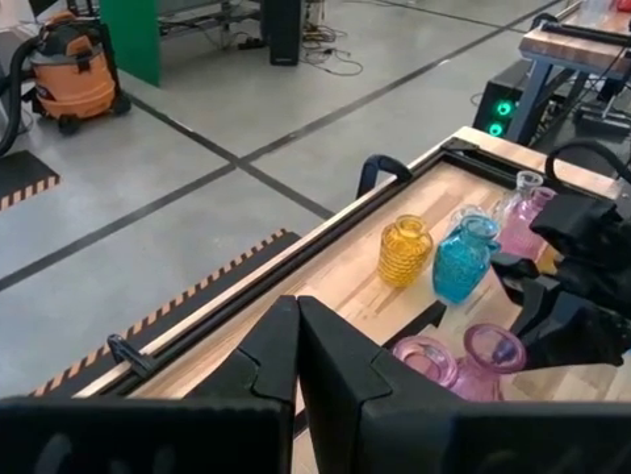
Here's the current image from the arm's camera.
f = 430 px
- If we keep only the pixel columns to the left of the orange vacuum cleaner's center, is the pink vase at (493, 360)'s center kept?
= no
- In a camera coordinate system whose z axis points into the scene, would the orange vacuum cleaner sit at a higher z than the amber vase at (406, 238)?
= yes
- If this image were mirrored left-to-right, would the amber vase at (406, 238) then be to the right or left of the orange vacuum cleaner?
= left
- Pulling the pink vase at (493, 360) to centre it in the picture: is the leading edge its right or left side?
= left
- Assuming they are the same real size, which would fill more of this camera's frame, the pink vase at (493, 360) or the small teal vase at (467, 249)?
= the pink vase
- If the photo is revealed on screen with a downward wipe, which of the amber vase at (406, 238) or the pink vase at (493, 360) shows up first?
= the amber vase
